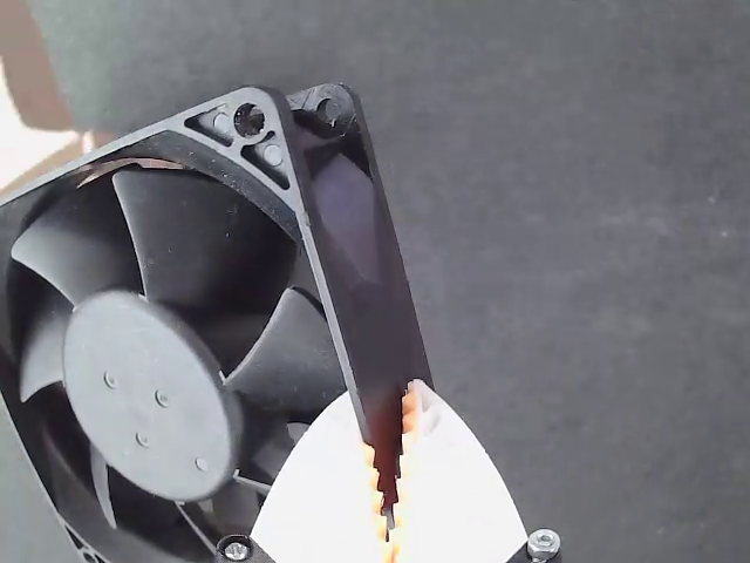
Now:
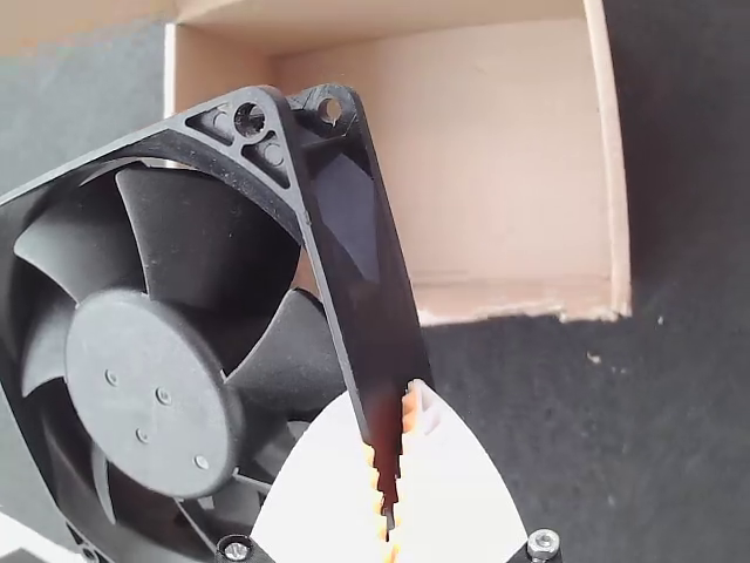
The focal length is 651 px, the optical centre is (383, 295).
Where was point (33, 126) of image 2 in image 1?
out of view
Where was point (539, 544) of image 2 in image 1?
on the gripper
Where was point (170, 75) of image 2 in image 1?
out of view
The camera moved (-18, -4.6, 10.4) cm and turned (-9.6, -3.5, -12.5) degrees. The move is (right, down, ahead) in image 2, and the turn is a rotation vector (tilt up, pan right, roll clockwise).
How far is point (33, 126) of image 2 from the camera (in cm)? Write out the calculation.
In image 1: out of view, so can't triangulate
Estimated depth ≈ 40.7 cm
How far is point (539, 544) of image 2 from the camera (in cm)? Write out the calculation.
In image 1: it moves with the camera, so can't triangulate
Estimated depth ≈ 9.7 cm
